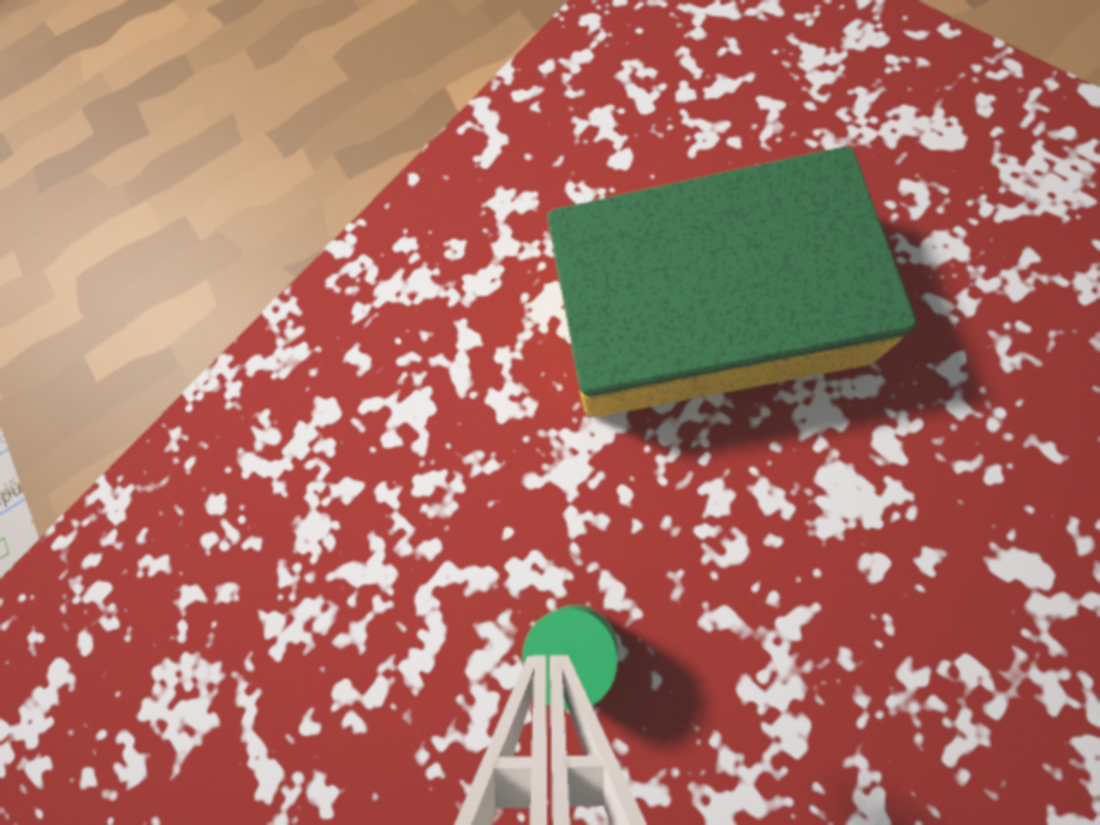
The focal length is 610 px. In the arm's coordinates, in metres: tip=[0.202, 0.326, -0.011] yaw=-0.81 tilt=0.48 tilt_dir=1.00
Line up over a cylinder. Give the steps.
Cylinder: pixel (580, 645)
Spot straight below the gripper: (569, 641)
Error right in the picture ≈ 0.002 m
Error up in the picture ≈ -0.001 m
Picture right, in the arm's axes = (cos(yaw), sin(yaw)) = (cos(-0.81), sin(-0.81)) = (0.689, -0.724)
Picture up, in the arm's axes = (-sin(yaw), cos(yaw)) = (0.724, 0.689)
Move = error right × picture right + error up × picture up = 0.002 × (0.689, -0.724) + (-0.001) × (0.724, 0.689) = (0.001, -0.002) m
New position = tip + move = (0.202, 0.326) + (0.001, -0.002) = (0.203, 0.324) m
Length of the move = √(0.001² + (-0.002)²) = 0.002 m
Already lined up (within 0.02 m)? 0.002 < 0.02, so yes
